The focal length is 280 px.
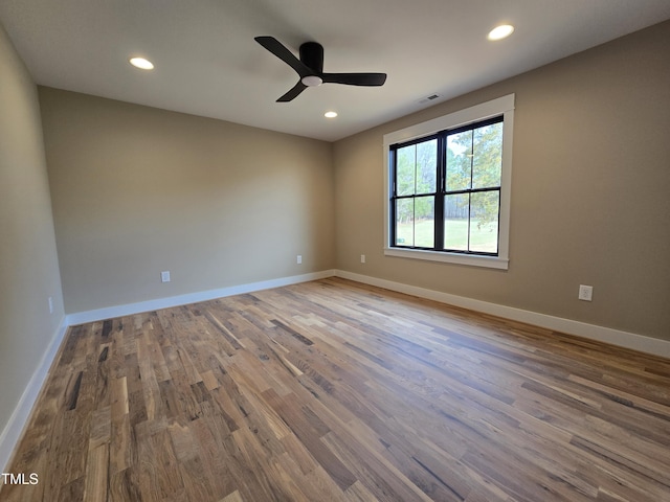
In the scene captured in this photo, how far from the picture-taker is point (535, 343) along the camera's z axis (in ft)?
7.75

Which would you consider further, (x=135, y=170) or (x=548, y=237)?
(x=135, y=170)

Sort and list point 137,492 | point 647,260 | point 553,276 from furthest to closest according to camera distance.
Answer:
point 553,276, point 647,260, point 137,492

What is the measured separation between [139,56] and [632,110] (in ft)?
13.0

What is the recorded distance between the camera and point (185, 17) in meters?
1.87

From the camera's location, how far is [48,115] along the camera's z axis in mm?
2801

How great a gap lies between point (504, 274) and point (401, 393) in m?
1.96

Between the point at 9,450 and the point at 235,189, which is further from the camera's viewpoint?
the point at 235,189

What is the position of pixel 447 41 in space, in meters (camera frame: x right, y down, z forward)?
(0.88, -1.64, 2.16)

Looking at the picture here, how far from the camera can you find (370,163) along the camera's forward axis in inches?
173

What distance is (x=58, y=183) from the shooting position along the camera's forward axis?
2.88 metres

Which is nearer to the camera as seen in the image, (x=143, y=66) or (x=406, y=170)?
(x=143, y=66)

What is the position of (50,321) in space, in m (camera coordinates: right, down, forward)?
(-2.46, 0.61, 2.39)

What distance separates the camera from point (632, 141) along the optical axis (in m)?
2.17

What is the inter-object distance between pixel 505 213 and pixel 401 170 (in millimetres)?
1611

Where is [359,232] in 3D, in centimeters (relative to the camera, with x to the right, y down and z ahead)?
(42, -31, 471)

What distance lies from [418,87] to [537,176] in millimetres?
1499

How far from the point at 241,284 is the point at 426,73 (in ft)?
11.6

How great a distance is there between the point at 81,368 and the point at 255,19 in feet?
9.39

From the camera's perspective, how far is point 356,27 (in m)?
2.01

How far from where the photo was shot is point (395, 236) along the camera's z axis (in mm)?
4234

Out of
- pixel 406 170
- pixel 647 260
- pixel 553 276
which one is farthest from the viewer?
pixel 406 170

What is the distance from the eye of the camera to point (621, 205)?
7.35 feet
